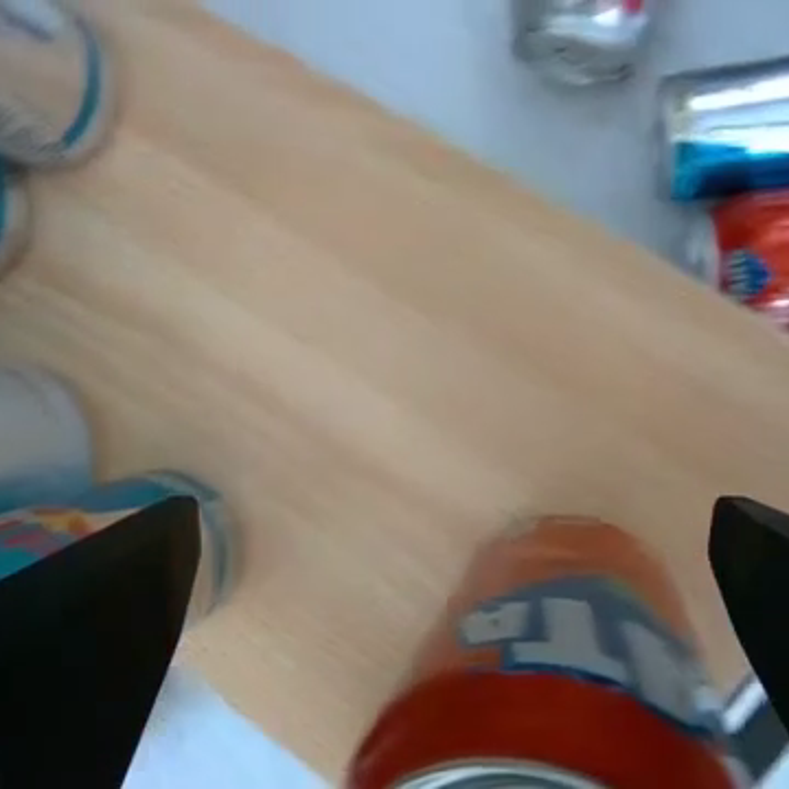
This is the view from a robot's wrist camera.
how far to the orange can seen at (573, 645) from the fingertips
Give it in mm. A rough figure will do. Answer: The gap is 30 mm.
